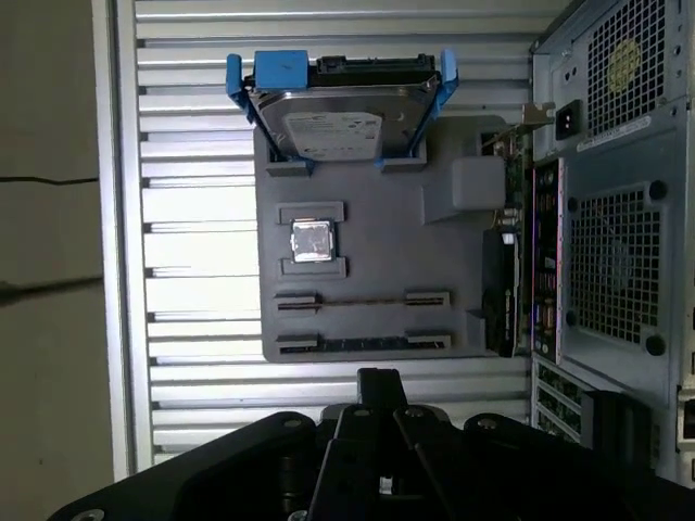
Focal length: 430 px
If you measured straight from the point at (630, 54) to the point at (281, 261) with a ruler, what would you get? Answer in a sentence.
The direct distance between the point at (630, 54) and the point at (281, 261) works out to 27.9 cm.
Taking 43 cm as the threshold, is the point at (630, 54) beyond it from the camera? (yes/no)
No
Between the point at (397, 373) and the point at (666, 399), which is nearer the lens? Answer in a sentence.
Between the point at (666, 399) and the point at (397, 373), the one more in the foreground is the point at (397, 373).
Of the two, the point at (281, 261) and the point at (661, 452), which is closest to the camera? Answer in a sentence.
Of the point at (281, 261) and the point at (661, 452), nearest the camera position is the point at (661, 452).
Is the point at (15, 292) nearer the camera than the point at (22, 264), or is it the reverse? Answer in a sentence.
Between the point at (15, 292) and the point at (22, 264), the one more in the foreground is the point at (15, 292).
